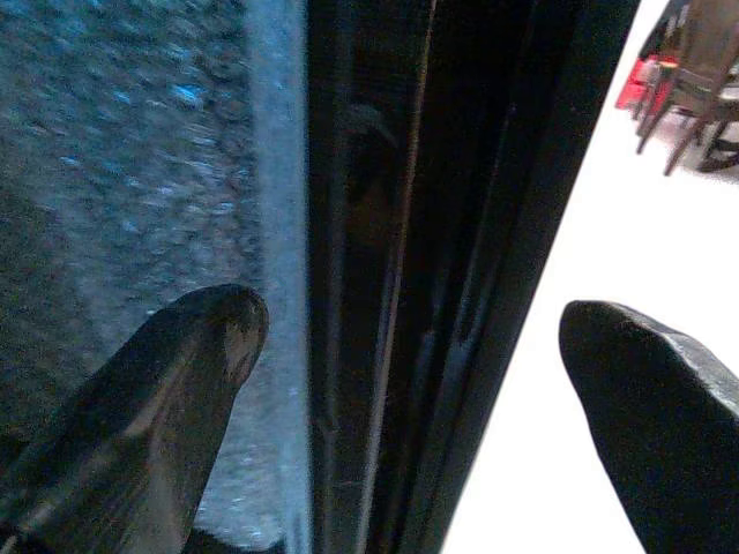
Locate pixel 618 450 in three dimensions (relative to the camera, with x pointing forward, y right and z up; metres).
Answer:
(0.082, 0.044, -0.031)

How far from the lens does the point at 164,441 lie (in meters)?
0.06

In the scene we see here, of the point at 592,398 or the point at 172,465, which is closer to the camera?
the point at 172,465

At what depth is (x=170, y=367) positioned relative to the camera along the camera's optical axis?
0.212 ft

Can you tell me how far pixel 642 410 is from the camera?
0.08m

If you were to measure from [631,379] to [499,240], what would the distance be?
5.4 centimetres

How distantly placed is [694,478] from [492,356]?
0.09 meters

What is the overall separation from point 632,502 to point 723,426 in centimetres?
2.5

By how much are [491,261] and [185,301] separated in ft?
0.27

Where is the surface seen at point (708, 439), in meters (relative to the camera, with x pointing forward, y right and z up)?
(0.064, 0.046, -0.023)

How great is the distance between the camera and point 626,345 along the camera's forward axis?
0.08 metres

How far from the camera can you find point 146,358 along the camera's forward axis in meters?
0.07

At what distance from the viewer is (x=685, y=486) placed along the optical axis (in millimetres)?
67

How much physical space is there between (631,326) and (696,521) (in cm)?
3.0

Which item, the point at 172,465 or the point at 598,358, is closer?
the point at 172,465

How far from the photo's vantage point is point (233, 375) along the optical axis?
8.7 centimetres

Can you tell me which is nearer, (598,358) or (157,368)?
(157,368)

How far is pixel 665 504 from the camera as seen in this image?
7.1 cm

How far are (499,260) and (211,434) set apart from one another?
8.6 cm

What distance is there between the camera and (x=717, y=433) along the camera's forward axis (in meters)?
0.06

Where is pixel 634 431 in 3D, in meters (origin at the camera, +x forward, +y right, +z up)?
(0.078, 0.044, -0.026)
